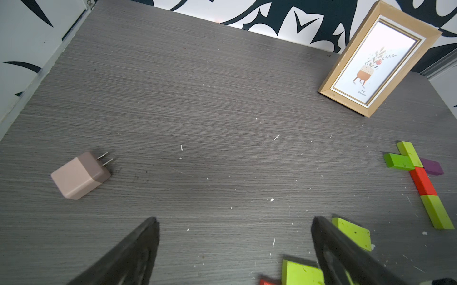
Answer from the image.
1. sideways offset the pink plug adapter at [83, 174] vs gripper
Taken left-right from the claw, the pink plug adapter at [83, 174] is located 0.192 m left.
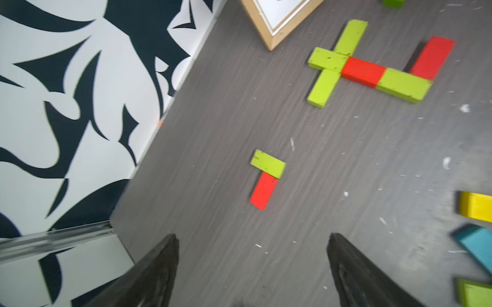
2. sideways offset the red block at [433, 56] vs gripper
Taken left-right from the claw, the red block at [433, 56] is located 0.264 m right.
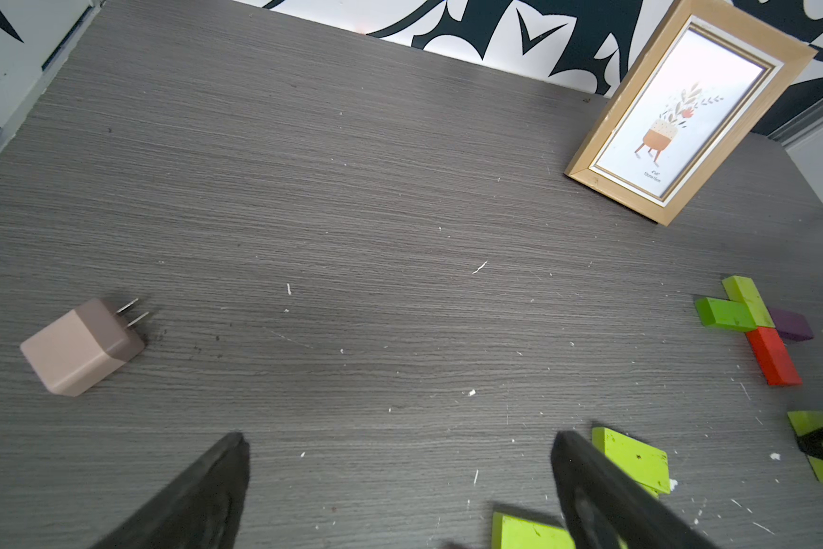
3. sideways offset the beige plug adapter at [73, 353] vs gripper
Taken left-right from the claw, the beige plug adapter at [73, 353] is located 0.200 m left.
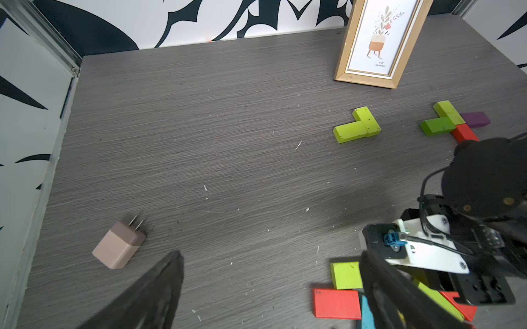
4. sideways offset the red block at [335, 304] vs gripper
Taken left-right from the claw, the red block at [335, 304] is located 0.087 m right.
